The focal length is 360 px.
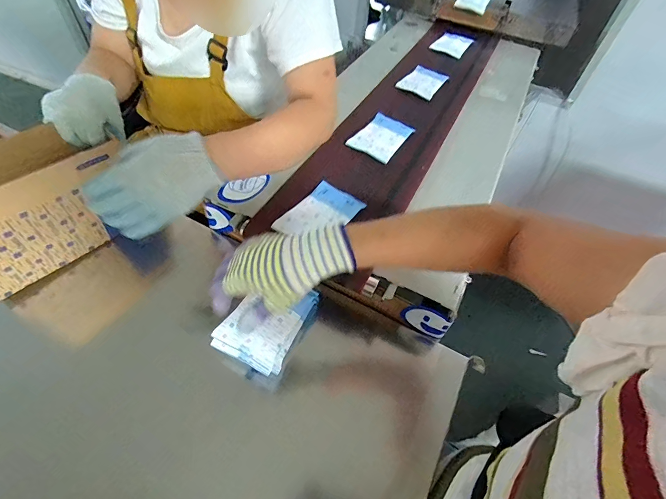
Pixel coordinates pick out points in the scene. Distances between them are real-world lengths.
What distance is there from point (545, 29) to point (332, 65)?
0.79 meters

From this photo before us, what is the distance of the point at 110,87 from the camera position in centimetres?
53.0

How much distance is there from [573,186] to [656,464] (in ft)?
4.38

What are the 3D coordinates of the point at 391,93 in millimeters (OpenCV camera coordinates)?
(137, -365, 830)

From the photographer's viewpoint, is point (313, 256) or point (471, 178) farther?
point (471, 178)

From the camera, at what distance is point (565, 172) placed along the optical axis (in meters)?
1.23

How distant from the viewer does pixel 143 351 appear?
70.4 centimetres

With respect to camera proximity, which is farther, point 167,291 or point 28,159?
point 167,291

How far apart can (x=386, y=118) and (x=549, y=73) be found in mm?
794

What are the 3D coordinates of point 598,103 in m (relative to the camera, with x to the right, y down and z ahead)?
(0.849, -0.468, 1.139)

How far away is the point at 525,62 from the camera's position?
1.01m

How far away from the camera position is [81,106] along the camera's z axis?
49.7 centimetres

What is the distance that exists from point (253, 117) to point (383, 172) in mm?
256

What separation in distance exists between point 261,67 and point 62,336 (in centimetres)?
56.1

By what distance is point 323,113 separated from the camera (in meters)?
0.52

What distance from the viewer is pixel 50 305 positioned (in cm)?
56.9

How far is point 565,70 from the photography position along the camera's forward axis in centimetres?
113.3

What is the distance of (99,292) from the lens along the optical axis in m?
0.62

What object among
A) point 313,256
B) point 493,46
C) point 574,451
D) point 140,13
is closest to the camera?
point 574,451

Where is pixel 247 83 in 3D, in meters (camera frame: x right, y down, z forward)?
(-0.145, -0.281, 0.603)

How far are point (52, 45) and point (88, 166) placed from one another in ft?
6.36

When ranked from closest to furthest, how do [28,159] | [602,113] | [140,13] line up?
[28,159] → [140,13] → [602,113]

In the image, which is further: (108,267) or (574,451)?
(108,267)
